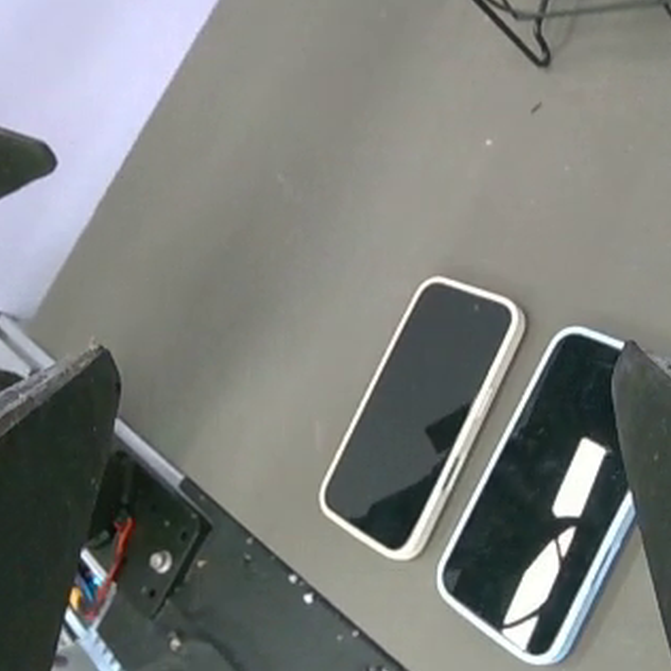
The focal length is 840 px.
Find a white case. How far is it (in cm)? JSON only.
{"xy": [421, 531], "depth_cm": 43.6}
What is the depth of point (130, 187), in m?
0.77
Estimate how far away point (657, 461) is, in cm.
12.7
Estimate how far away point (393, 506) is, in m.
0.45
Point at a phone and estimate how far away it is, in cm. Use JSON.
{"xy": [432, 389], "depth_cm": 46.9}
